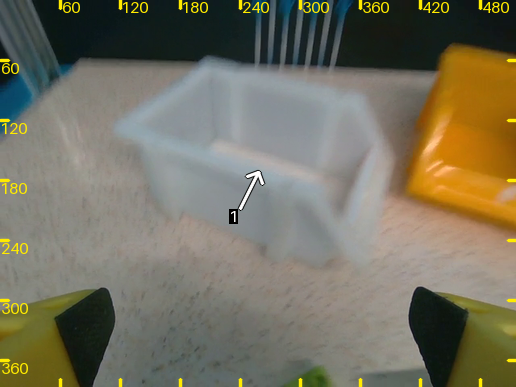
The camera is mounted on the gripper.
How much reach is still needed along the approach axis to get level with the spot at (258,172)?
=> Approx. 97 millimeters
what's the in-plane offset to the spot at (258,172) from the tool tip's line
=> 3 millimeters to the left and 2 millimeters up
